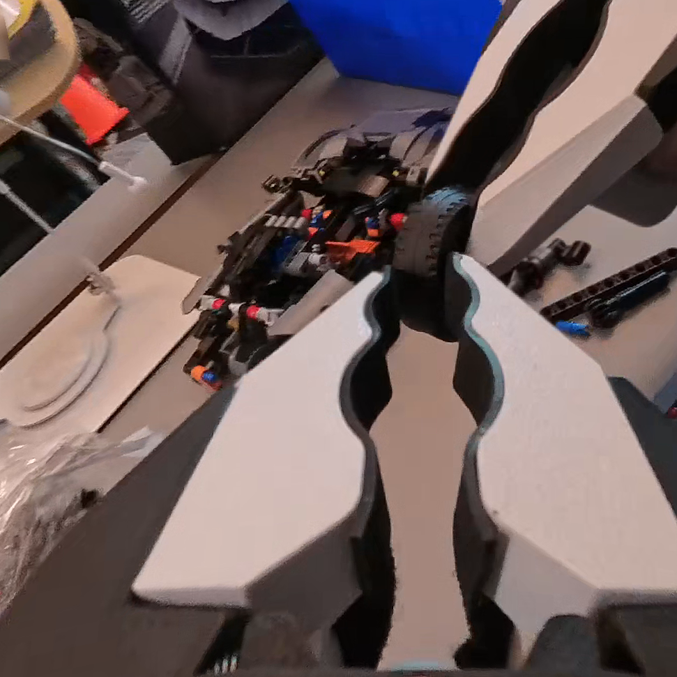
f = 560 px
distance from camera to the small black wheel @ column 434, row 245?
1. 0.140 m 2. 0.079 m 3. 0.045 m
1. 0.140 m
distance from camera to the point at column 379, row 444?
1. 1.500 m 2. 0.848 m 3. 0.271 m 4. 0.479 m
3. 0.271 m
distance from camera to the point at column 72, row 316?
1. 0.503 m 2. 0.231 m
1. 0.503 m
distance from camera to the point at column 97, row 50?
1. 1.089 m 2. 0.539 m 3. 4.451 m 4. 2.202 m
2. 0.539 m
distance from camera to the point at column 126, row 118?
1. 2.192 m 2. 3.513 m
2. 3.513 m
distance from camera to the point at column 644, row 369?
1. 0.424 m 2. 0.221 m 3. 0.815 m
2. 0.221 m
